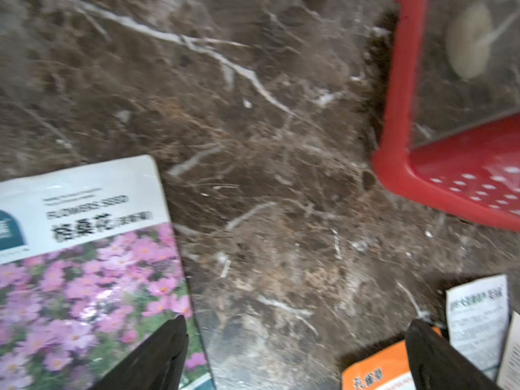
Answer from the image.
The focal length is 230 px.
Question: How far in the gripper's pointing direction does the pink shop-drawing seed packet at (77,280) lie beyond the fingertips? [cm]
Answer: 4.1 centimetres

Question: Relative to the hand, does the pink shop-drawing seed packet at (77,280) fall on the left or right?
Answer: left

